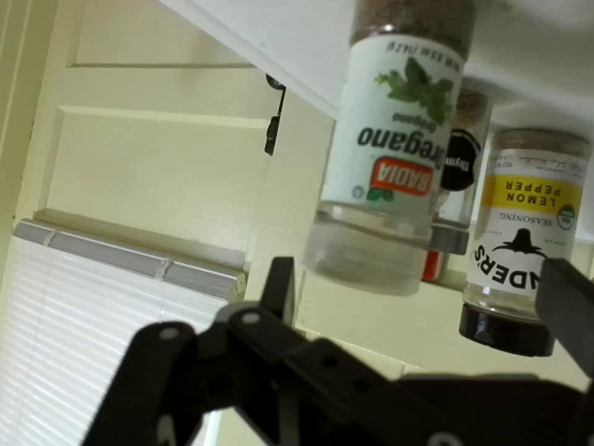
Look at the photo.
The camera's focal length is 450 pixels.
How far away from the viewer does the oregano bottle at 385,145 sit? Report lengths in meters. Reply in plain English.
The oregano bottle at 385,145 is at a depth of 0.149 m.
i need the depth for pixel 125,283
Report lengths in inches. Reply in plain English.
Pixel 125,283 appears at a camera distance of 37.1 in.
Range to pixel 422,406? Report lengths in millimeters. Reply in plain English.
The range from the camera to pixel 422,406 is 75 mm.
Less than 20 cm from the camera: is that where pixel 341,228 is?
Yes
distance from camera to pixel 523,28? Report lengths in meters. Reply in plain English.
In camera coordinates, pixel 523,28 has a depth of 0.173 m.
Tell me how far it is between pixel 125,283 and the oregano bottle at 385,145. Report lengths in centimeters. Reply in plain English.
The straight-line distance between pixel 125,283 and the oregano bottle at 385,145 is 88.8 cm.
